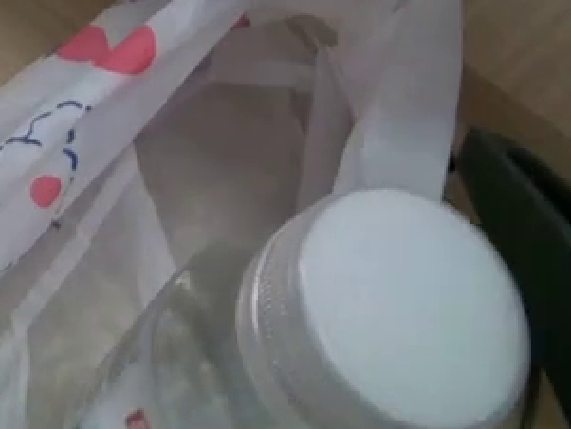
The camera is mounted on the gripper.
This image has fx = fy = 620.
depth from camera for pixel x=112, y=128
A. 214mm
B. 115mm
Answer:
A. 214mm
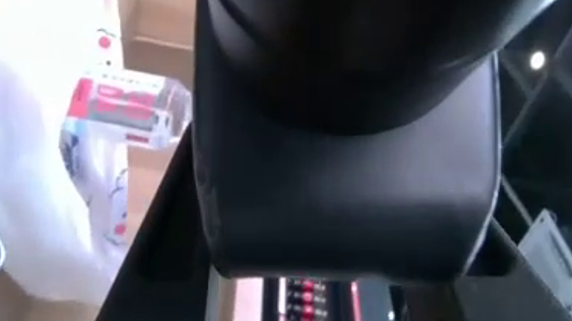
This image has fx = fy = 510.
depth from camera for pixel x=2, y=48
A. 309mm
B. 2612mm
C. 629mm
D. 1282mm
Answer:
A. 309mm
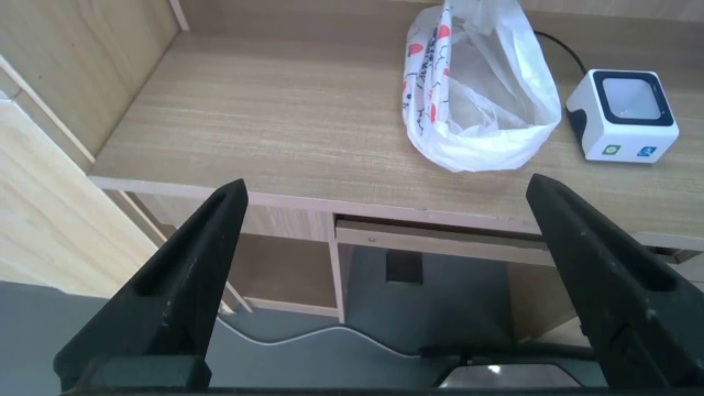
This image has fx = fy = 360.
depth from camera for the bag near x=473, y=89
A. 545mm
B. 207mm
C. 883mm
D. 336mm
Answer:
A. 545mm
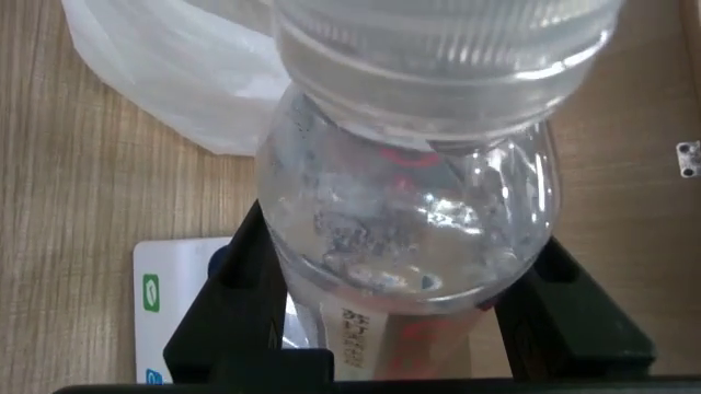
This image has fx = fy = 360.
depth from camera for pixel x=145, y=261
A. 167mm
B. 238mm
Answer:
A. 167mm
